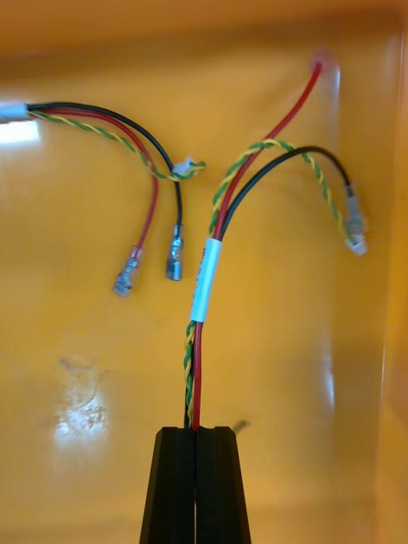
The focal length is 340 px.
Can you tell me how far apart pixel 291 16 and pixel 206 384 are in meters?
0.149

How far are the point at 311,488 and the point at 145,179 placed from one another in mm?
178

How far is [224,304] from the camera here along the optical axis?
5.81 inches

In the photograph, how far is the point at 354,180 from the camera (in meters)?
0.134

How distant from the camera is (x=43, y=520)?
7.21 inches

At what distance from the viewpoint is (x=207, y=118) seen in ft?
0.412

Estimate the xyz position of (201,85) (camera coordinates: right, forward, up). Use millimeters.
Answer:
(-1, 122, 67)

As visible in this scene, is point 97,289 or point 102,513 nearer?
point 97,289

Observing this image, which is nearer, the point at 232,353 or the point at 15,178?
the point at 15,178

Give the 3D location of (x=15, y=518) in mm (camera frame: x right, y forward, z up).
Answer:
(-103, 182, -134)

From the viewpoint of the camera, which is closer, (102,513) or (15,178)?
(15,178)

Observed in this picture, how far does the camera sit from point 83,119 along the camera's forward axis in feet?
0.406

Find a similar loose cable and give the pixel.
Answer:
(155, 190)

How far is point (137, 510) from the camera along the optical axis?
183mm

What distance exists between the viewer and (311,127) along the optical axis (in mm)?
128

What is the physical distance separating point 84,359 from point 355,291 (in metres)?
0.124

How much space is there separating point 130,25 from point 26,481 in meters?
0.212

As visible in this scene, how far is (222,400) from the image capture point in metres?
0.163
